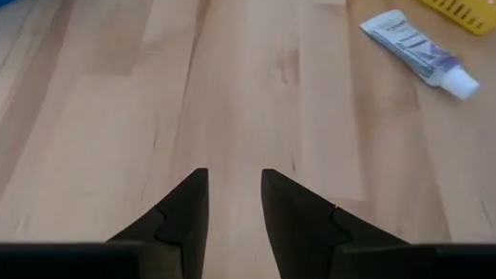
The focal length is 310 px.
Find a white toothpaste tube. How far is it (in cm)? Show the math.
Position in the image: (420, 52)
Opposite edges: (376, 16), (471, 95)
Apparent span = √((471 − 376)² + (95 − 16)²) = 124 px
True span ≈ 10.0 cm
Distance from the camera = focal length × true span ÷ apparent span = 310 × 10.0 ÷ 124 = 25.0 cm
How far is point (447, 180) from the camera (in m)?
0.21
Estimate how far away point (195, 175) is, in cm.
9.9
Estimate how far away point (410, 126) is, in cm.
22.9
